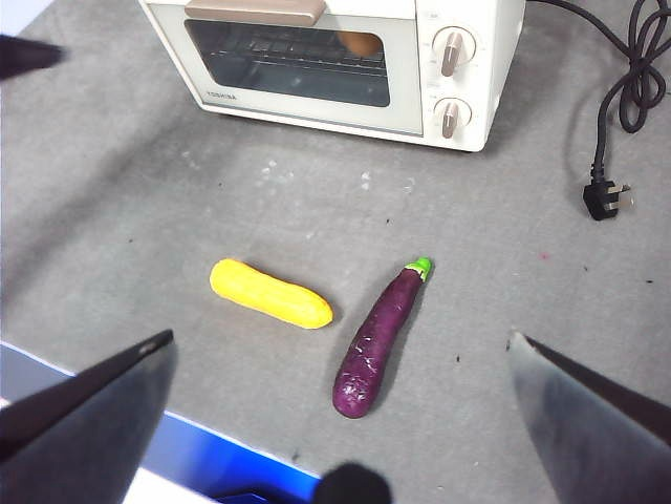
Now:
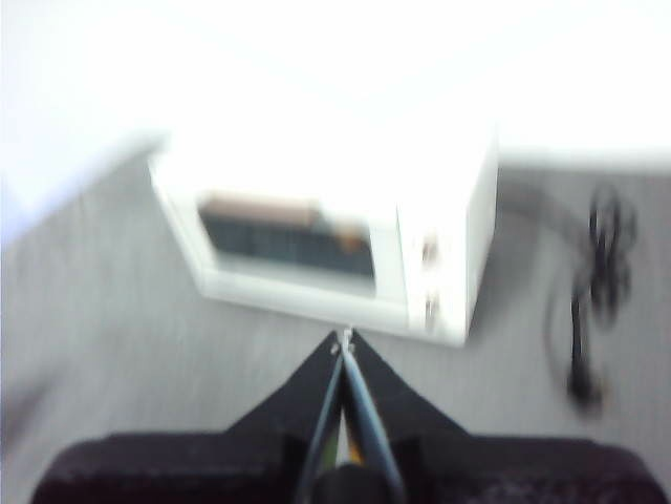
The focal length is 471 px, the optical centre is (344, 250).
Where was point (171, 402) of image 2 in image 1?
[187, 220]
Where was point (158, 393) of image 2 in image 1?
[173, 212]
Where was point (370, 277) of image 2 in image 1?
[383, 83]
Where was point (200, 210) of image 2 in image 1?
[185, 7]
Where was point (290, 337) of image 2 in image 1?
[299, 154]
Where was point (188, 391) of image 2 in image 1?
[202, 209]
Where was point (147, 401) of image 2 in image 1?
[163, 220]
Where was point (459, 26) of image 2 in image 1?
out of view
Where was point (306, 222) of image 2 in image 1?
[309, 14]
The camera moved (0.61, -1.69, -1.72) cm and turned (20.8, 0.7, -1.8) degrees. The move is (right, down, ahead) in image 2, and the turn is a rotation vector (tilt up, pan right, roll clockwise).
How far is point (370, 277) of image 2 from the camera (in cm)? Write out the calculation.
Same point in image 1: (383, 83)
Lens distortion: small
With the camera's turn undone = (383, 83) rotated by (-20.8, -0.7, 1.8) degrees = (377, 262)
Parallax in y = 262 - 277 = -15 px
Pixels from centre = 262 - 250 = 12 px
Depth = (focal length * move down - pixels from centre * move ahead) / parallax = (471 * (-1.69) - 12 * (-1.72)) / (-15) = (-795.99 - (-20.64)) / (-15) = -775.35 / (-15) = 51.7 cm
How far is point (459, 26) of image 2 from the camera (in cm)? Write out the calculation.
Same point in image 1: out of view, so can't triangulate
Depth ≈ 69.0 cm
